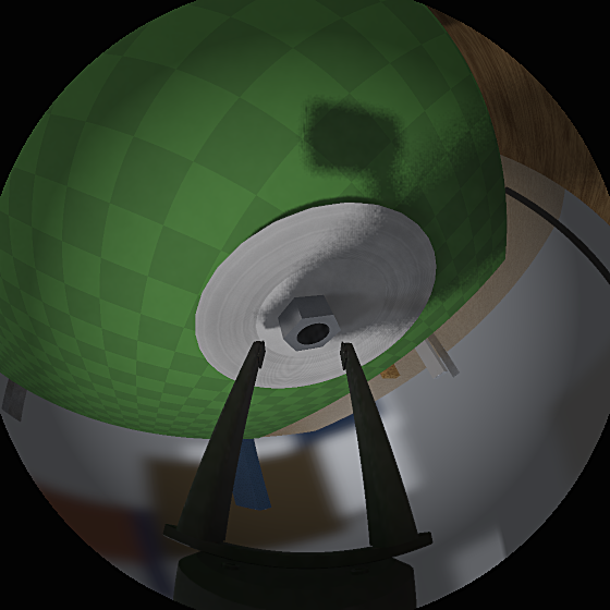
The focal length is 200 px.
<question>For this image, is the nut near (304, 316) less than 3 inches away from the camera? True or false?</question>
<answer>False.</answer>
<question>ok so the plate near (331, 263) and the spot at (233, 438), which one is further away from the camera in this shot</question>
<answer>The plate near (331, 263).</answer>
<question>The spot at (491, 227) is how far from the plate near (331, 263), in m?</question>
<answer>0.212 metres.</answer>
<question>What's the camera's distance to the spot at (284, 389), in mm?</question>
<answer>269 millimetres.</answer>
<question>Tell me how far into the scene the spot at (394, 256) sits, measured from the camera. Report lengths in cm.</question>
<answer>13.0 centimetres.</answer>
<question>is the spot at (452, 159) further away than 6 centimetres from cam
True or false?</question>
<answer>True.</answer>
